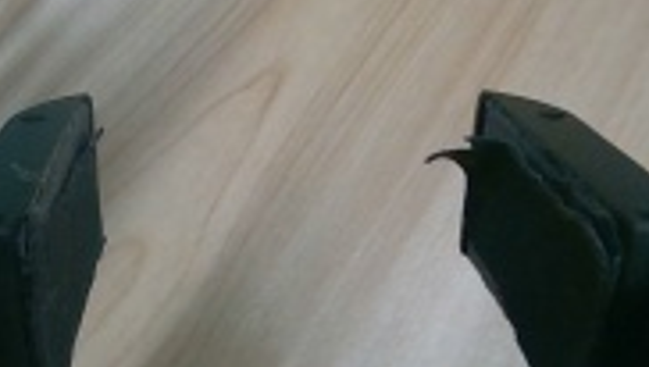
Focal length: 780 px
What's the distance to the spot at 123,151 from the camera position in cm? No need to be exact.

15

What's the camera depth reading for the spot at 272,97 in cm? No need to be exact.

16

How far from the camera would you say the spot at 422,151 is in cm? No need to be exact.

17

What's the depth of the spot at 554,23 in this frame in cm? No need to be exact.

19

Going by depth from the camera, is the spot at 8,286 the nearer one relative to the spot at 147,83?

yes

